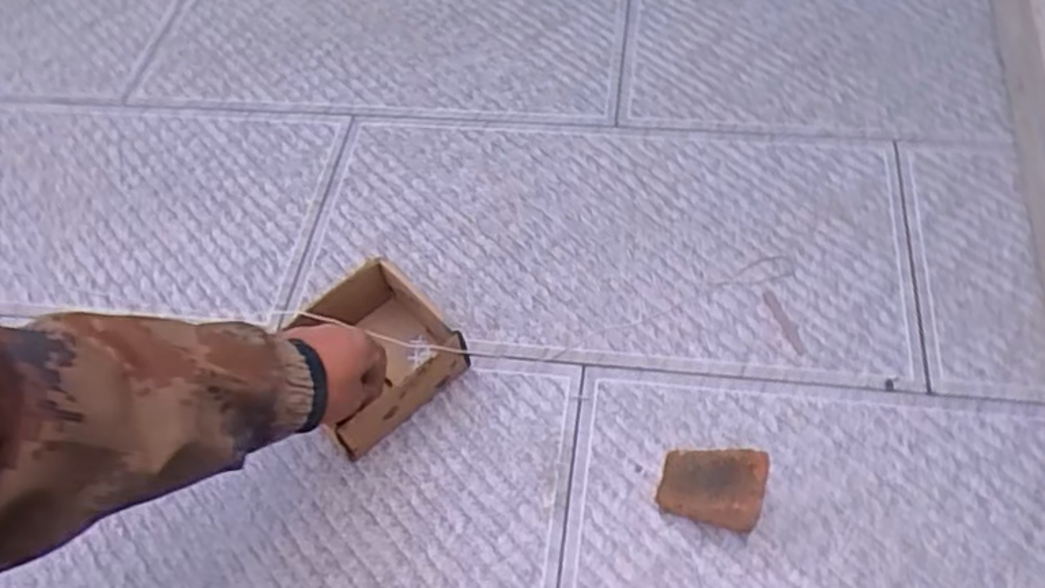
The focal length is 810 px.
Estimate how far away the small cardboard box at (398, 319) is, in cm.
71.7
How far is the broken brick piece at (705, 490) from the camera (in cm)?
65.0
